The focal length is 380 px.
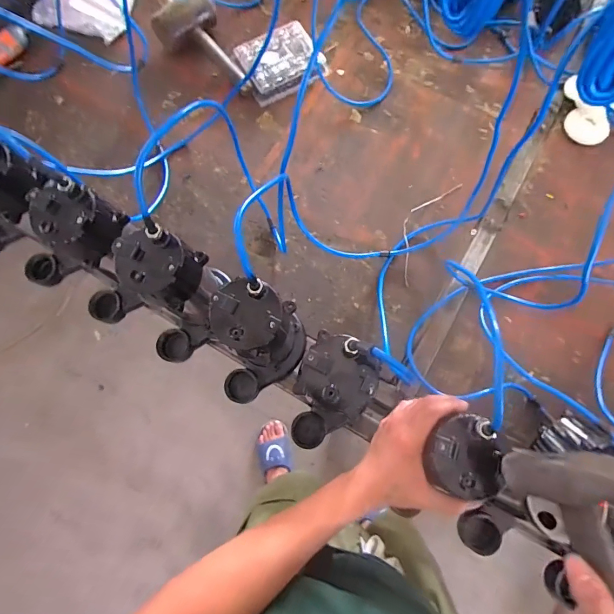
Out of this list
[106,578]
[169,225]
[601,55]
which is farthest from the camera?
[106,578]

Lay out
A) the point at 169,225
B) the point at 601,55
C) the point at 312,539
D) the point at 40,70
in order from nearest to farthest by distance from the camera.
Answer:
the point at 601,55, the point at 312,539, the point at 169,225, the point at 40,70

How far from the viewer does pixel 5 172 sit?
514mm

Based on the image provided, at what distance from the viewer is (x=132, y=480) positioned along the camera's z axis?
1387 mm

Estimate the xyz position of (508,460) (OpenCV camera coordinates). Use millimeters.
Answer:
(187, 142, 354)

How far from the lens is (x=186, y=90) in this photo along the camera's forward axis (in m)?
0.837

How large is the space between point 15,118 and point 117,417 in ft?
3.258

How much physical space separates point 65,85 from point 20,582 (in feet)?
5.020

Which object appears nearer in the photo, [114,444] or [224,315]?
[224,315]

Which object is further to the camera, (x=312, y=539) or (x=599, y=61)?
(x=312, y=539)

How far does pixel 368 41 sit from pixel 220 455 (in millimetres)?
1382

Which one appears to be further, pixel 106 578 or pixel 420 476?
pixel 106 578

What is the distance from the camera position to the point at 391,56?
0.835 m

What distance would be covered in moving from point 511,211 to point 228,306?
23.16 inches

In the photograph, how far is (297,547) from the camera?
1.328 ft

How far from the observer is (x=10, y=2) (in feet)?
2.693

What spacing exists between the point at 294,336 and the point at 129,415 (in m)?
1.042

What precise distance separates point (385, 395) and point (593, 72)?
1.607 ft

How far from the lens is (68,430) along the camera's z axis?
1383 millimetres

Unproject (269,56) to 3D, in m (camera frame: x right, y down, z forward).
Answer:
(-0.078, -0.528, 0.806)

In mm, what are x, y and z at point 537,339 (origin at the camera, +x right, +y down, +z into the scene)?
(399, 57, 662)

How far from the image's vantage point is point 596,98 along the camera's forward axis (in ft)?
1.192

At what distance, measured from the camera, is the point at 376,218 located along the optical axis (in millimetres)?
738
